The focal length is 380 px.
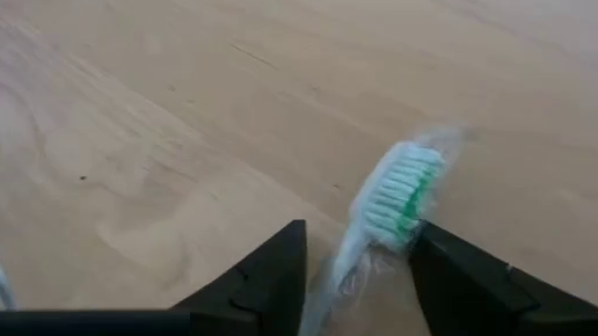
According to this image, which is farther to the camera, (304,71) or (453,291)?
(304,71)

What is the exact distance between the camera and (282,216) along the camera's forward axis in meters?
0.10

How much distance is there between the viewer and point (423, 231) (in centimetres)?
9.3

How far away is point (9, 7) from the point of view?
148 millimetres

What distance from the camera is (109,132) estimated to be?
12.2 cm

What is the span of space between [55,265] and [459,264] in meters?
0.11

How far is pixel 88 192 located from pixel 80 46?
57 millimetres

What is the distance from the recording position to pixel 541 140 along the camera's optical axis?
101mm

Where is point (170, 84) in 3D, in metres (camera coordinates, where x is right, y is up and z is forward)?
(-0.042, 0.028, 0.125)

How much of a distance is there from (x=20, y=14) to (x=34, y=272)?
0.328 feet

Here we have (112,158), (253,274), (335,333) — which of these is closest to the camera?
(253,274)

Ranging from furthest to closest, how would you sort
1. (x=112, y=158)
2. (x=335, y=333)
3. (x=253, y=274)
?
(x=112, y=158) → (x=335, y=333) → (x=253, y=274)

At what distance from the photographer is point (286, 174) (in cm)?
10.8

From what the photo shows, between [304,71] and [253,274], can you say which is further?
[304,71]

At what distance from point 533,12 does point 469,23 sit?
0.83 inches

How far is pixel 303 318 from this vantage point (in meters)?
0.09

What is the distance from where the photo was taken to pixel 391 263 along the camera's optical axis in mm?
95

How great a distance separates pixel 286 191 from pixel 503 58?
7.8 centimetres

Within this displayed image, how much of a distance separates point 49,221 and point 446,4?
0.14 m

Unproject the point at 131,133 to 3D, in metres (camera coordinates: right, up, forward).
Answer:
(-0.052, 0.011, 0.121)

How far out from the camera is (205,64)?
12.6 cm

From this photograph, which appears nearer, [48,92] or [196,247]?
[196,247]

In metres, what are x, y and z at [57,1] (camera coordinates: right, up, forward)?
(-0.091, 0.063, 0.147)
